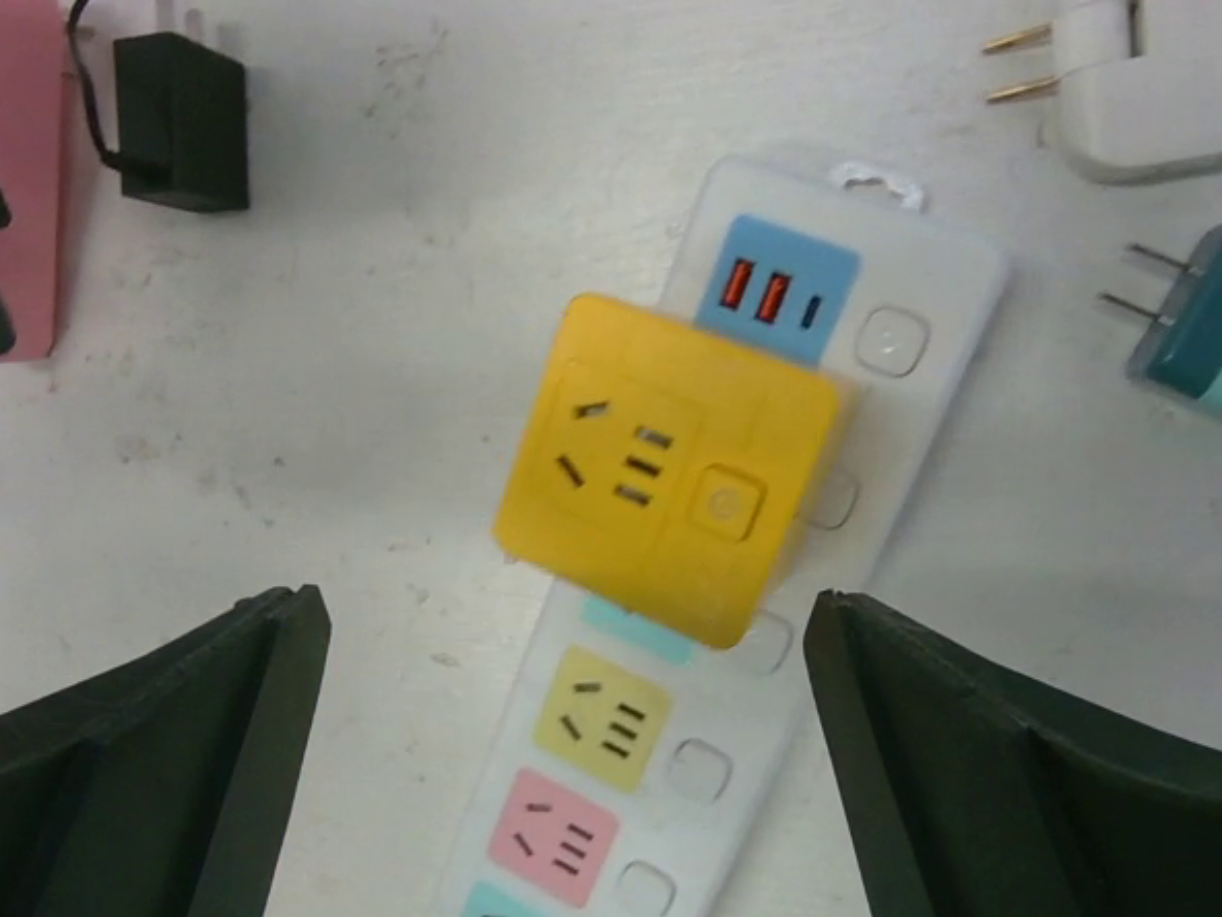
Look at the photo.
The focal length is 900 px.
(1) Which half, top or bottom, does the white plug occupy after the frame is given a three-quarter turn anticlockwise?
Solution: Bottom.
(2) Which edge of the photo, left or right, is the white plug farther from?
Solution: Left.
